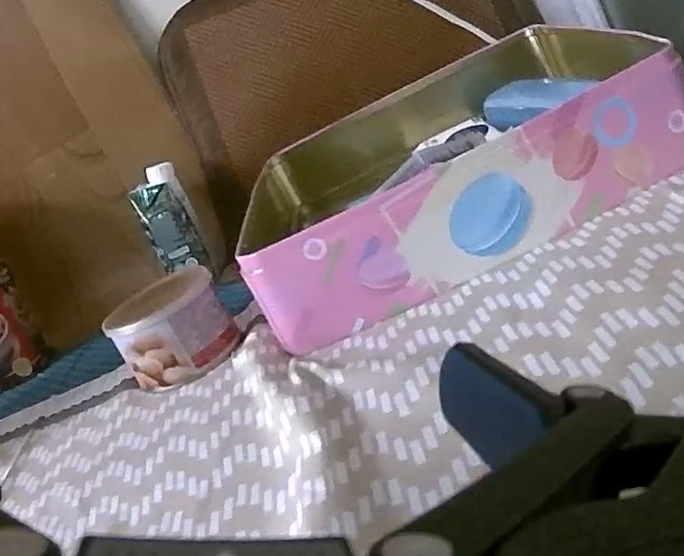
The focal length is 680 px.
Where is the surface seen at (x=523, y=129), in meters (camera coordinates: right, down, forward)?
(0.101, -0.078, 0.359)

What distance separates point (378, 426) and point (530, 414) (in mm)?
214

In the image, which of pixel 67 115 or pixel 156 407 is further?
pixel 67 115

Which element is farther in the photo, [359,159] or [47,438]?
[359,159]

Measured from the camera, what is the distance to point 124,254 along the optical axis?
0.71 metres

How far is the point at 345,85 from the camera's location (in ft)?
2.20

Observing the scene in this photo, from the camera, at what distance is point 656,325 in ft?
0.90

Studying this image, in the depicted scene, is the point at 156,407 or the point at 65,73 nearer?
the point at 156,407

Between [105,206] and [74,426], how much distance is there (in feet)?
1.04

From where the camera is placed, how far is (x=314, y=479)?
0.29 metres

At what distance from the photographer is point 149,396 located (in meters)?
0.45

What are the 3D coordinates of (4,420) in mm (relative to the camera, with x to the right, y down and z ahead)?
(-279, 128, 523)

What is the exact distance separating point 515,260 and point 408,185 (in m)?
0.08

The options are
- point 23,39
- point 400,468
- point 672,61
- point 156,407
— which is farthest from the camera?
point 23,39

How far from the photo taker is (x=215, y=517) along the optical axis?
29.7cm

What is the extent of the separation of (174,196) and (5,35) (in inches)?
10.09

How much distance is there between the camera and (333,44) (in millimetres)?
659

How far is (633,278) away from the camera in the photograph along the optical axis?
1.015 feet

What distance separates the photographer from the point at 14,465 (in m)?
0.43

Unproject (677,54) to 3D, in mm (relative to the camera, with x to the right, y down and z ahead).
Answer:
(203, -122, 356)

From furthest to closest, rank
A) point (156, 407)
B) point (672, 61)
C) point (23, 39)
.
point (23, 39), point (156, 407), point (672, 61)

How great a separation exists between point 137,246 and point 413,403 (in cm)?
48.4

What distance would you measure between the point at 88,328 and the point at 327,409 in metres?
0.47
